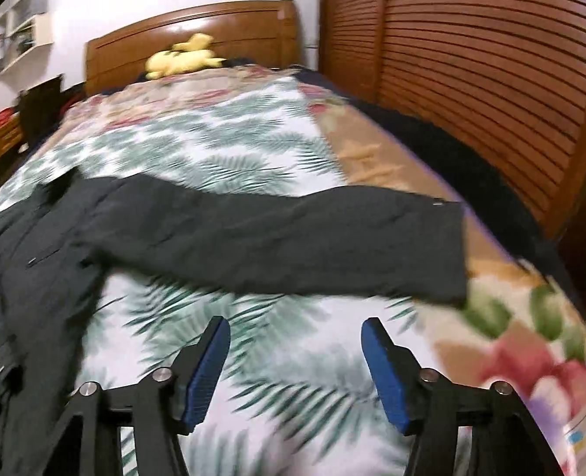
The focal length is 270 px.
The image puts pixel (241, 291) at a depth of 7.8 inches.
With pixel (209, 361) set to zero depth, pixel (90, 168) sits at 13.4 inches.
The direct distance between pixel (403, 211) and pixel (225, 413) works out to 8.3 inches.
The distance between the lens and pixel (503, 386) is 2.3 inches.
The scene depth at pixel (243, 302) is 7.6 inches.
